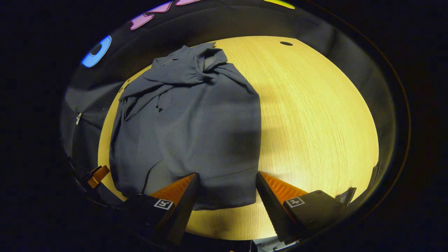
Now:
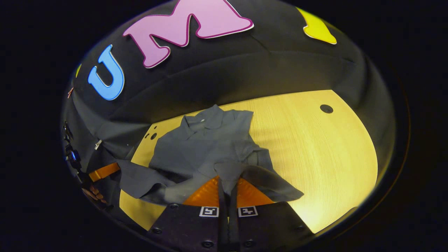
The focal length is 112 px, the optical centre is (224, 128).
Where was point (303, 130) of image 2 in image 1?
[259, 52]
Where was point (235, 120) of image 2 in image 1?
[198, 52]
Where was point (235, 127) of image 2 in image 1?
[198, 54]
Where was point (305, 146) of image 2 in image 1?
[260, 58]
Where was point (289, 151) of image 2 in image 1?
[245, 61]
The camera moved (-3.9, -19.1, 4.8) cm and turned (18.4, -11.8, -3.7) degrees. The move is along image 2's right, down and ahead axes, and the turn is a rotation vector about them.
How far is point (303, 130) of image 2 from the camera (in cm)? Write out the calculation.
Same point in image 1: (259, 52)
Lens distortion: too large to triangulate
Estimated depth ≈ 27.9 cm
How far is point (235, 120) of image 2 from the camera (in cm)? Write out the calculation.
Same point in image 1: (198, 52)
Lens distortion: too large to triangulate
Estimated depth ≈ 39.5 cm
